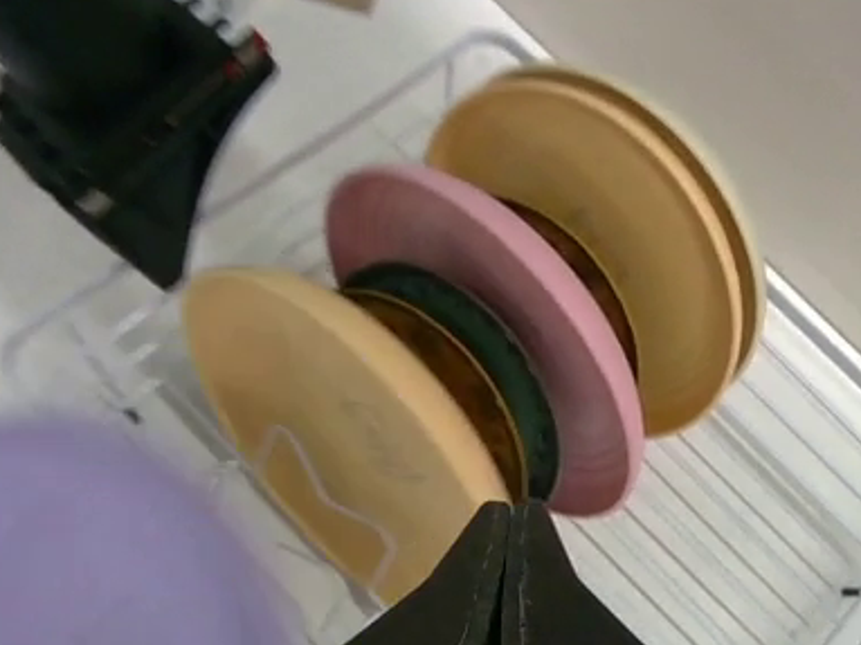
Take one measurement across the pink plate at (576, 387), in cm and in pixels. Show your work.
Real size ≈ 17.3 cm
Edge pixels: (359, 174), (639, 469)
Size in the image = sqrt((639 - 359)^2 + (469 - 174)^2) = 407 px
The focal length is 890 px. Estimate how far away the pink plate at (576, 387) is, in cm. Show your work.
Distance from the camera = focal length * real size / size in the image = 890 * 17.3 / 407 = 37.8 cm
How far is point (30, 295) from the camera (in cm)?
48.1
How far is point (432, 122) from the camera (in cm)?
58.5
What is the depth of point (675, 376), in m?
0.442
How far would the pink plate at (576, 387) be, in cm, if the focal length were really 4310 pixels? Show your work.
Distance from the camera = focal length * real size / size in the image = 4310 * 17.3 / 407 = 183.2 cm
